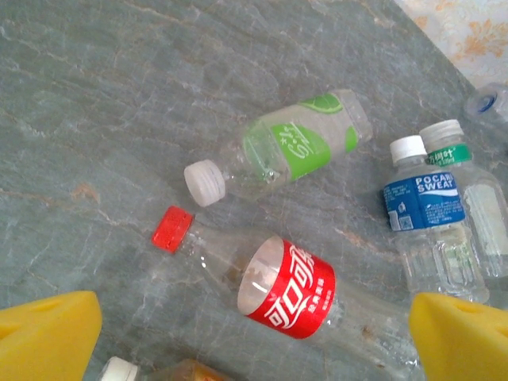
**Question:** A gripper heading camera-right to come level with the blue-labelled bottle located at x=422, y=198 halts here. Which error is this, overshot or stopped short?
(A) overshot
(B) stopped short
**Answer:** (B)

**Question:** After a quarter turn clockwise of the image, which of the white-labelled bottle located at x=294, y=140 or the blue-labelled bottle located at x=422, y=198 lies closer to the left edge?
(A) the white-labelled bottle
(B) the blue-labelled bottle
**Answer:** (B)

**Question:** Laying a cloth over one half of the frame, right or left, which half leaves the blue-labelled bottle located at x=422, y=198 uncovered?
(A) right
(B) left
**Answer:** (B)

